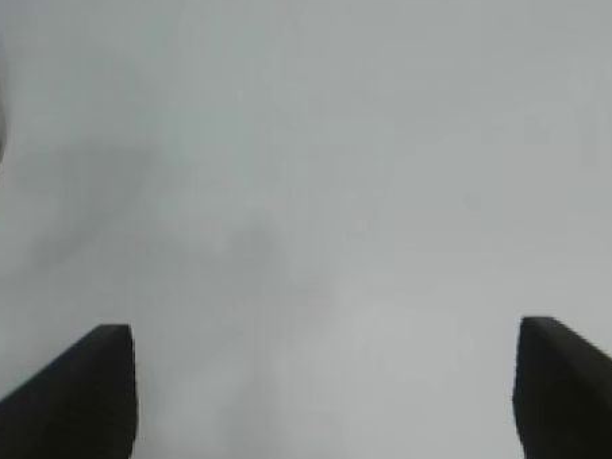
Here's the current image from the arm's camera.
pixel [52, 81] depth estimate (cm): 47.5
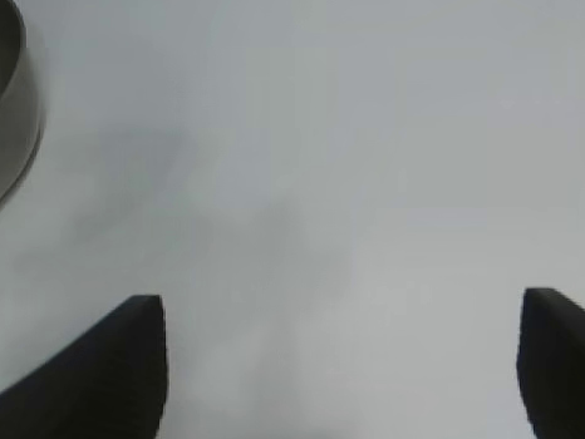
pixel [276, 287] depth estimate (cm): 37.1
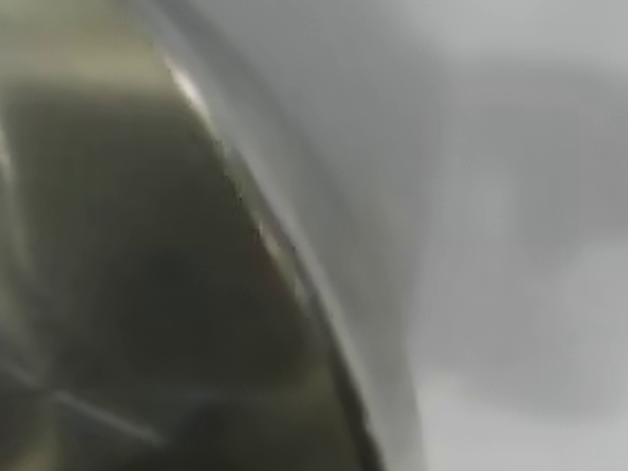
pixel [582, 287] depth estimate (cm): 19.7
